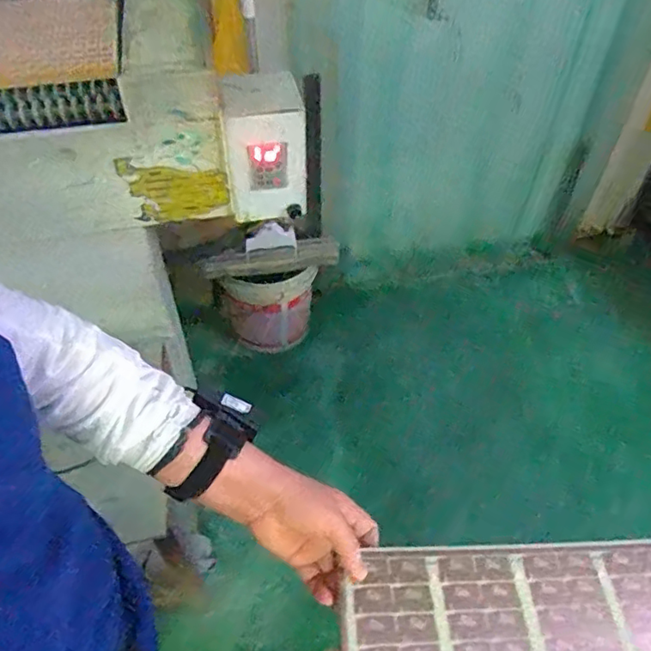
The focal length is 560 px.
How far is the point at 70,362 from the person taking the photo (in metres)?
0.433

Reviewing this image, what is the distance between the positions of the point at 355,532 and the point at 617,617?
25.6 cm

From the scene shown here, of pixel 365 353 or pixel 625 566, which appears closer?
pixel 625 566

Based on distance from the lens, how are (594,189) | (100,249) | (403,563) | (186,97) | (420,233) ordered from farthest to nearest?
(420,233) > (594,189) > (100,249) > (186,97) > (403,563)

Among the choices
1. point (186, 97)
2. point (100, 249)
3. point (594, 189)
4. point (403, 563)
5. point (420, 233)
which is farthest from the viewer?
point (420, 233)

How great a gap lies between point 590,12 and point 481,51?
25.2 centimetres

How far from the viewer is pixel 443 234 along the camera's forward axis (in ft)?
5.386

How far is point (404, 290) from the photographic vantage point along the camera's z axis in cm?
172.7

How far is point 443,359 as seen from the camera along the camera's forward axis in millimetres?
1720

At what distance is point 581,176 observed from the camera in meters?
1.491

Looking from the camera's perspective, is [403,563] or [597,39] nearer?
[403,563]

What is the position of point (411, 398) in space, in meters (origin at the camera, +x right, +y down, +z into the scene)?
(0.265, 0.226, 1.733)

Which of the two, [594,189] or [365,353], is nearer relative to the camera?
[594,189]

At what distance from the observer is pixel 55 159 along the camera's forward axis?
2.984ft

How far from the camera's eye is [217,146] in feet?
2.975

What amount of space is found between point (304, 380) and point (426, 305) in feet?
1.472

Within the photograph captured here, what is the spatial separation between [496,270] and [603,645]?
123.9 centimetres

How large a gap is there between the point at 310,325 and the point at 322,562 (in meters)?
1.290

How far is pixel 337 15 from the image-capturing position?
1429 mm

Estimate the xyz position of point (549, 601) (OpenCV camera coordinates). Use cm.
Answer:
(20.7, 25.6, 52.2)

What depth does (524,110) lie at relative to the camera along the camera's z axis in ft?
4.690

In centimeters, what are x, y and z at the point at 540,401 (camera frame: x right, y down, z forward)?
(62.4, 22.0, 163.5)

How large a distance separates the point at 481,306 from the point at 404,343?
0.257 meters
